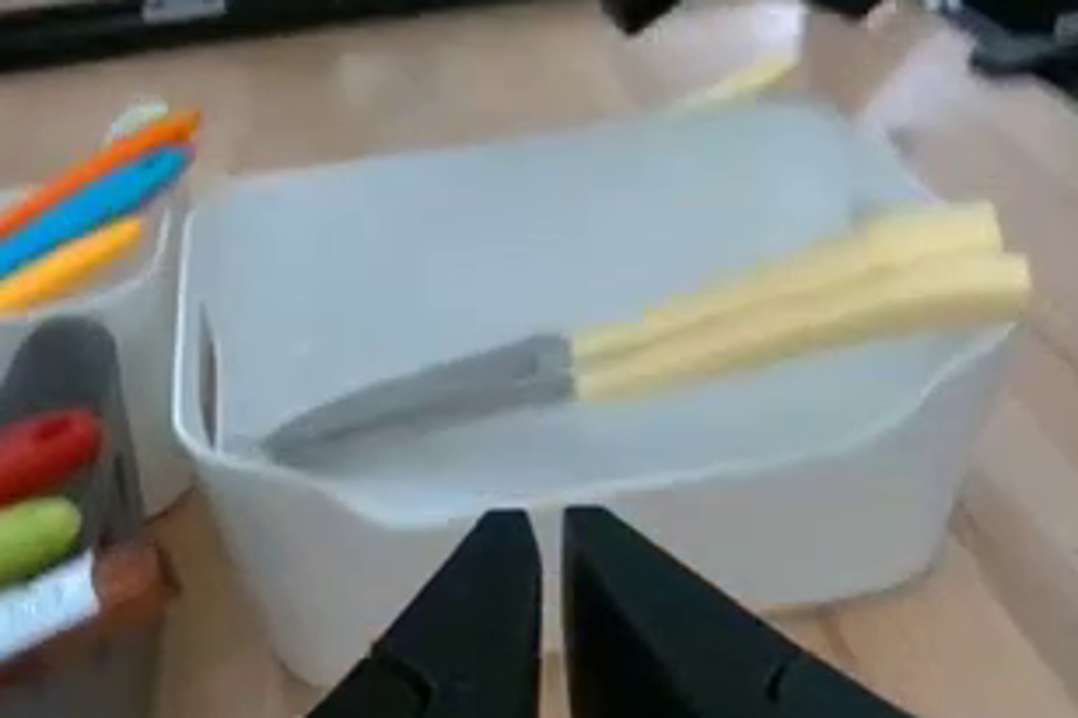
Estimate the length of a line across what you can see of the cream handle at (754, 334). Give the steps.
Physical span ~ 10.7 cm
Opposite edges: (577, 371), (1026, 279)
Span in pixels = sqrt((1026 - 577)**2 + (371 - 279)**2) = 458 px
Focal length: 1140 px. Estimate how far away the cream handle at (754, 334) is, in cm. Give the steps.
Depth = focal length * physical span / span in pixels = 1140 * 10.7 / 458 = 26.6 cm
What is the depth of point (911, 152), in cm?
49.0
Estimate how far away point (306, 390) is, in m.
0.37
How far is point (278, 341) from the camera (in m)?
0.36
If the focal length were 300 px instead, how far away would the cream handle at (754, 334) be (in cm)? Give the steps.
Depth = focal length * physical span / span in pixels = 300 * 10.7 / 458 = 7.0 cm
